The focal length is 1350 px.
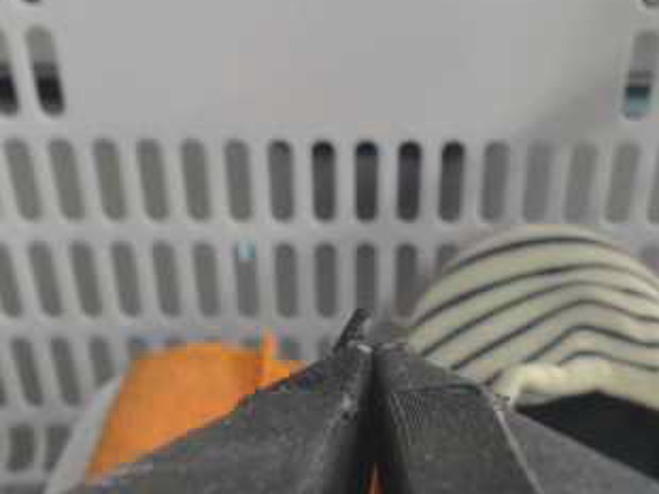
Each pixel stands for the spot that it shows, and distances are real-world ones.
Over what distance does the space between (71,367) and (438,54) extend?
20.8cm

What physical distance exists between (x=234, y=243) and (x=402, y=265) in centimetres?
6.5

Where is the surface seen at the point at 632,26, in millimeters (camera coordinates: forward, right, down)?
(460, 103, -75)

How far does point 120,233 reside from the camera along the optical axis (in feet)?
1.695

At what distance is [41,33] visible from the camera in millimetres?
481

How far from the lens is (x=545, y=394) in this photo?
1.234ft

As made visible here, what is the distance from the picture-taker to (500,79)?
1.550 ft

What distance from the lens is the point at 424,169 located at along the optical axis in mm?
494

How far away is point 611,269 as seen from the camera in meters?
0.449

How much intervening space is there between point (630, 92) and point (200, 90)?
0.153 meters

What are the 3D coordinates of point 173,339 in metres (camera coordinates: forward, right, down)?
(0.546, -0.063, 0.037)

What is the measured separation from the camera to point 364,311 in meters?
0.523

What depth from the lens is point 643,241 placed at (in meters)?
0.507

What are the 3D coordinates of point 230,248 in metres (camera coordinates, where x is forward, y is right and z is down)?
(0.518, -0.037, 0.000)

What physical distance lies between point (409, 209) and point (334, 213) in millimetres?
28

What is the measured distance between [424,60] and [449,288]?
79 mm

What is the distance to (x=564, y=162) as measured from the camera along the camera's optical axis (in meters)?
0.492

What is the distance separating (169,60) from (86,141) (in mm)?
47
